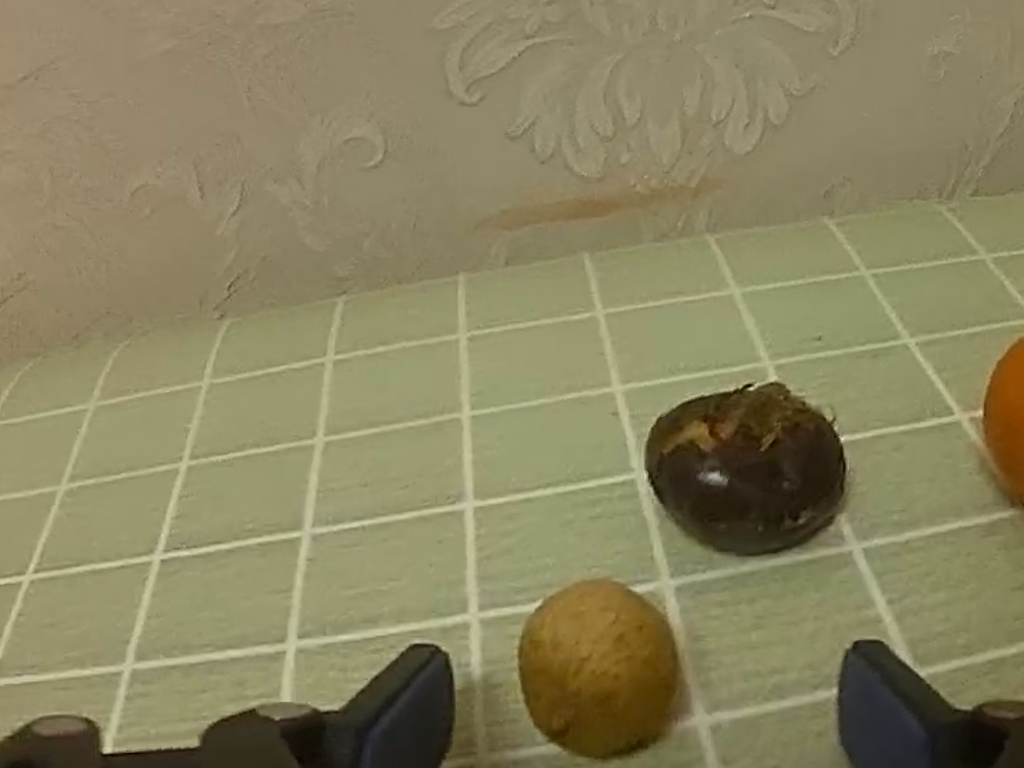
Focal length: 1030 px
The width of the dark fruit at (748, 468) is 3.8 cm.
The dark fruit at (748, 468) lies at roughly 19.5 cm from the camera.
